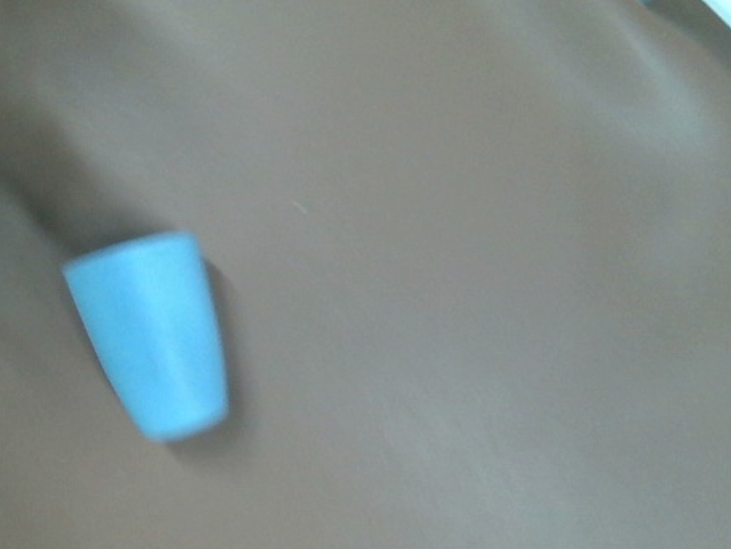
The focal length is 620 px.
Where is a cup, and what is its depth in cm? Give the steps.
Position in the image: (143, 296)
Edges: (125, 243), (189, 433)
Apparent span = √((189 - 125)² + (433 - 243)²) = 200 px
Real span ≈ 11.2 cm
Depth = focal length × real span / apparent span = 620 × 11.2 / 200 = 34.7 cm
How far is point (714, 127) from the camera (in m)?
0.403
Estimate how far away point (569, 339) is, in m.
0.402
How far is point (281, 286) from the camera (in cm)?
39.4
